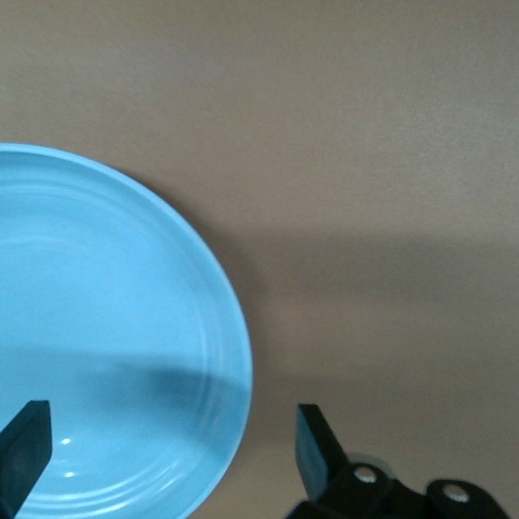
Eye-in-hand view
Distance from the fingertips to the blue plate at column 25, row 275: 3.7 in.
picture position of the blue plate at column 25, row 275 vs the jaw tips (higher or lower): Higher.
